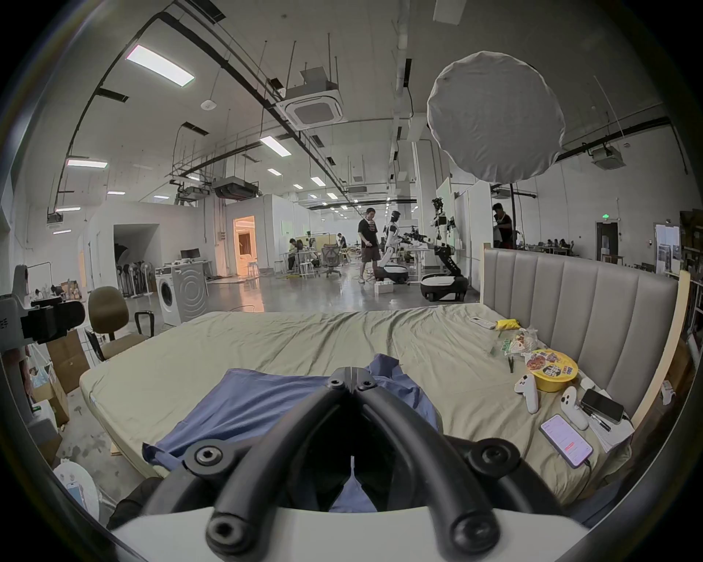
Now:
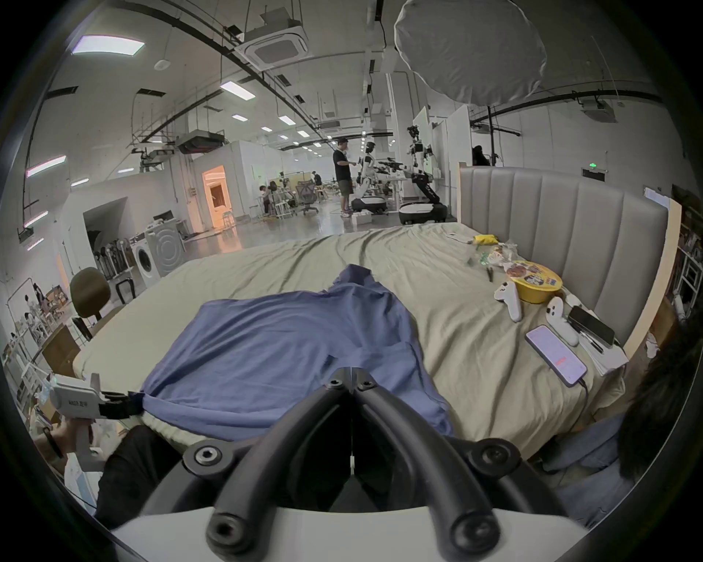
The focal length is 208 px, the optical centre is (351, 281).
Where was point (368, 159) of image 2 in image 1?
[393, 229]
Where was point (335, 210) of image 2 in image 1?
[357, 275]
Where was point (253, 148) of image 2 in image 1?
[284, 204]
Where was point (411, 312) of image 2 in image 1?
[437, 408]
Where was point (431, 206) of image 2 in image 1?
[452, 279]
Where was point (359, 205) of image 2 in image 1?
[382, 274]
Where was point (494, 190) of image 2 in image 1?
[518, 274]
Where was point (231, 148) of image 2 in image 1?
[263, 200]
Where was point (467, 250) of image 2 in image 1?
[490, 337]
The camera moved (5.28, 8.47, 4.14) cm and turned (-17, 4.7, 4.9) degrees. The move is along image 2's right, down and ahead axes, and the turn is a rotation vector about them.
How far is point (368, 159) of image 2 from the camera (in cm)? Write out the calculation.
In image 1: (393, 229)
Lens distortion: too large to triangulate
Depth by eye ≈ 360.0 cm
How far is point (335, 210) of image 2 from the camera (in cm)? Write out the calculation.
In image 1: (357, 275)
Lens distortion: small
Without the rotation = (357, 275) rotated by (17, -4.7, -4.9) degrees = (336, 211)
Shift in x = 336 - 335 = 1 px, too small to triangulate
Depth by eye ≈ 528.1 cm
